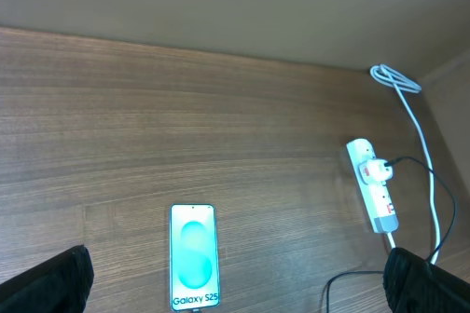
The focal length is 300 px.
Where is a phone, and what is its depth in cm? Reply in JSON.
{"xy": [193, 233], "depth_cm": 44.8}
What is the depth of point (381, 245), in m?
0.62
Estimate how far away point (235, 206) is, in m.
0.50
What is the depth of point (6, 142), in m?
0.39
